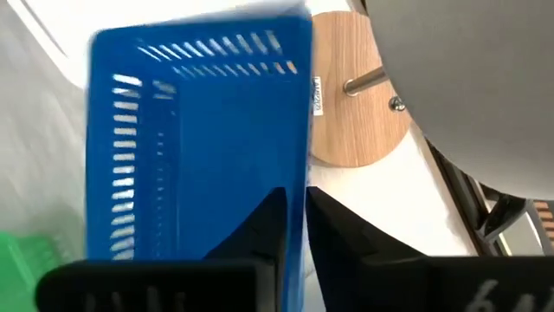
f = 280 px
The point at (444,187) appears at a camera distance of 0.312 m.
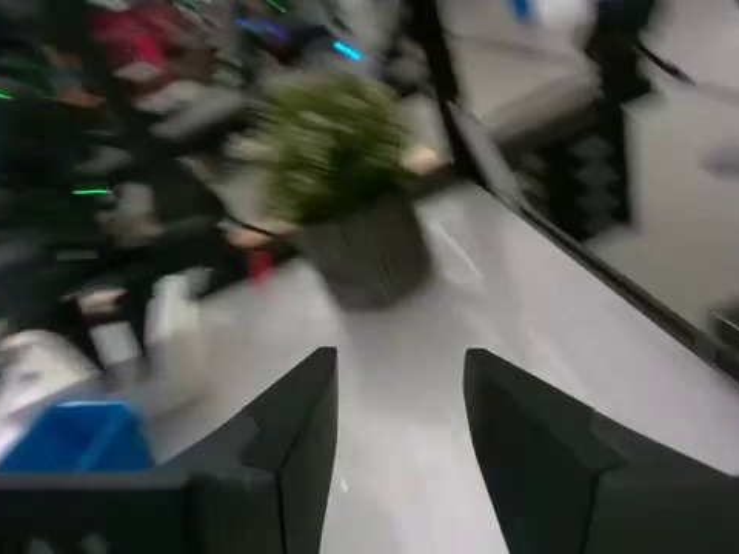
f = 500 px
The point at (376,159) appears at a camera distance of 0.447 m.
